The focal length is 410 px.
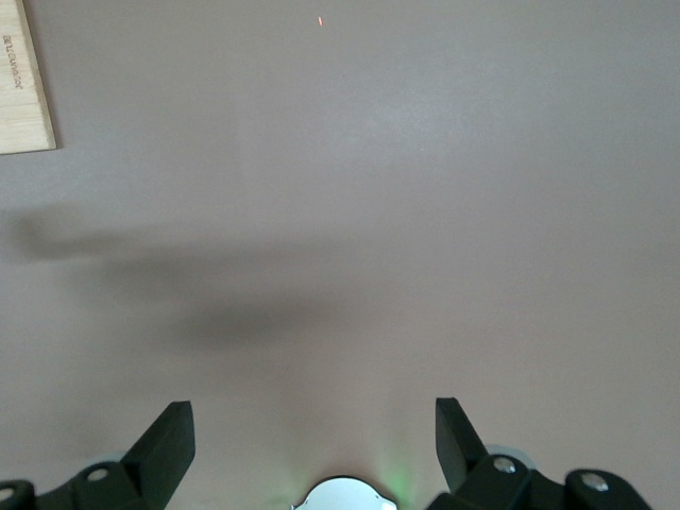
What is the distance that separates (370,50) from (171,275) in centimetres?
45.7

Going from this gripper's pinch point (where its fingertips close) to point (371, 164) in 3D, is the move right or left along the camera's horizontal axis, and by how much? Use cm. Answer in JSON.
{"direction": "right", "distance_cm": 5.4}

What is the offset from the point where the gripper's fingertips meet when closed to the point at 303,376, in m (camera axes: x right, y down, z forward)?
(-0.055, 0.141, 0.524)

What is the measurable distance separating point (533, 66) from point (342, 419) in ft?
2.052

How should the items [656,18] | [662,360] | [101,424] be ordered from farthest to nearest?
[101,424]
[662,360]
[656,18]

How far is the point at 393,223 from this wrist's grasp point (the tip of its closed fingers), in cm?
48.9

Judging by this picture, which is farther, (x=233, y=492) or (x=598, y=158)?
(x=233, y=492)

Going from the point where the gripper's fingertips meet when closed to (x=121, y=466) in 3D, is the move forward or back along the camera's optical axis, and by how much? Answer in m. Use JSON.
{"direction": "back", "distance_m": 0.054}

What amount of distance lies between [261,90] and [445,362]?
1.681ft

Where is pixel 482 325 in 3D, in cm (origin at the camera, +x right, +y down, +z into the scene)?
(22.6, 11.1, 66.2)

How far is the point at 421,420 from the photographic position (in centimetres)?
69.9

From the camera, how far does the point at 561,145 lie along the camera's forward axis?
1.973 ft

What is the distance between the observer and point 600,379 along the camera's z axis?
0.675m

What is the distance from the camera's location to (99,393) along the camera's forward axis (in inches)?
27.71

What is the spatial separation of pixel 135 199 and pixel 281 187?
22.8cm

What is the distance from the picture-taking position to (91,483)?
0.100 m

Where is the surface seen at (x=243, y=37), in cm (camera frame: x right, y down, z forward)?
(-14.1, -31.2, 58.2)

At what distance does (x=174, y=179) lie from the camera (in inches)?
24.63

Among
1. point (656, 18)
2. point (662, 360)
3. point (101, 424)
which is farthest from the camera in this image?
point (101, 424)

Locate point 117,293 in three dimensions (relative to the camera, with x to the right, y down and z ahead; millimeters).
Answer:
(-367, 61, 666)

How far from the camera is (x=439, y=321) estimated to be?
66.2 centimetres

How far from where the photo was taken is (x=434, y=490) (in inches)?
28.61

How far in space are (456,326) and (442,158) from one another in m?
0.266

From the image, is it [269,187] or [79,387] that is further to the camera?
[79,387]

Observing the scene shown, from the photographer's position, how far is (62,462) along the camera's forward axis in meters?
0.734

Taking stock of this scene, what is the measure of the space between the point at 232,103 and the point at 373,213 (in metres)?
0.264

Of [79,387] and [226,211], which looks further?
[79,387]
